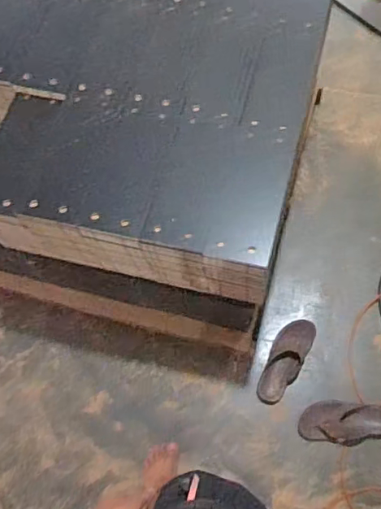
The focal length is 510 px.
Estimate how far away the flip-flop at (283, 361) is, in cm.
148.5
